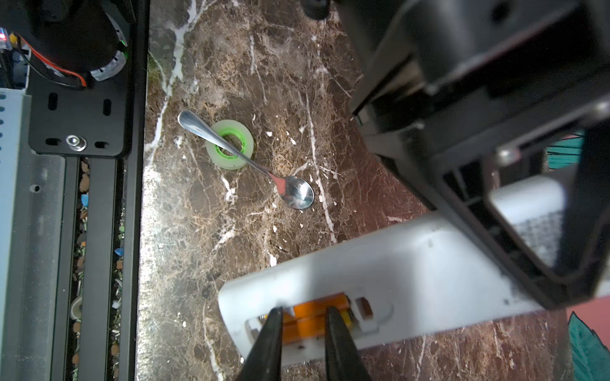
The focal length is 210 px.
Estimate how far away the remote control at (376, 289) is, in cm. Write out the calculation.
Actual size ≈ 4.7 cm
Edges: (364, 235), (388, 342)
Size in pixels = √((388 − 364)² + (342 − 235)²) = 110 px
Depth = focal length × actual size ÷ size in pixels = 210 × 4.7 ÷ 110 = 9.0 cm
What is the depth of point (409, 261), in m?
0.09
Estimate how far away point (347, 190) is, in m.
0.29
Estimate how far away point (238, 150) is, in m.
0.24
